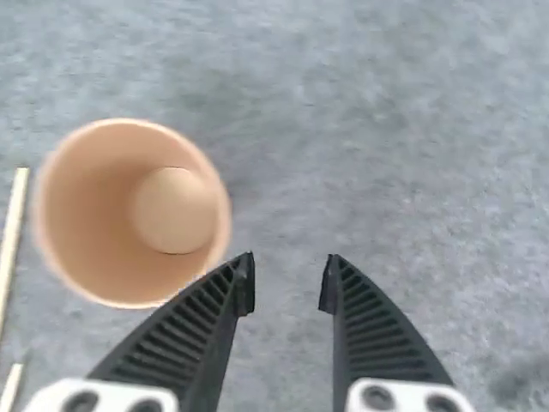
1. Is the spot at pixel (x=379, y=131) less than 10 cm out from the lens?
no
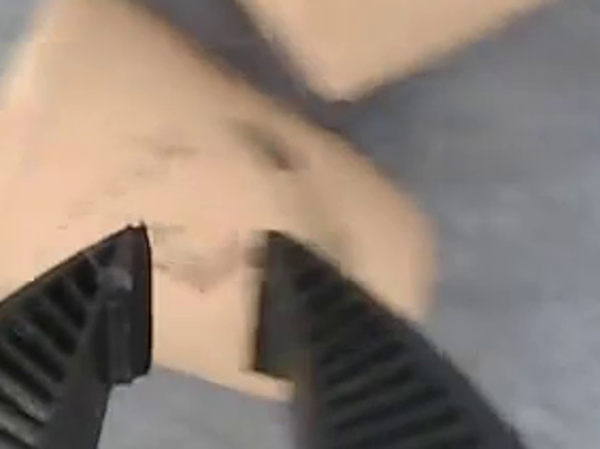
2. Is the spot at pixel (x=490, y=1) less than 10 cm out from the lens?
no
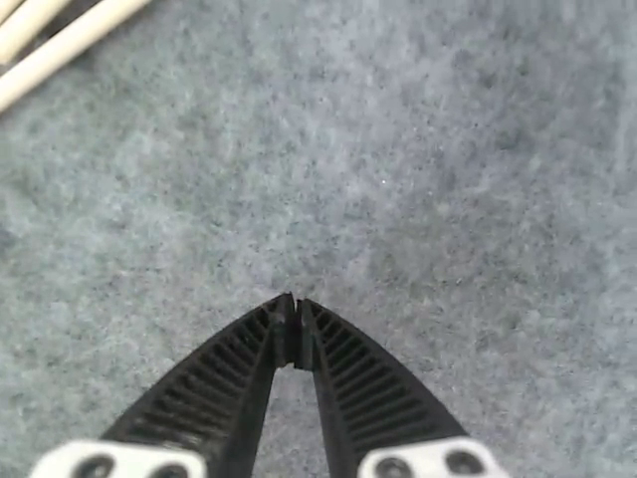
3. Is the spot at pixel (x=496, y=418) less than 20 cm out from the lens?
yes
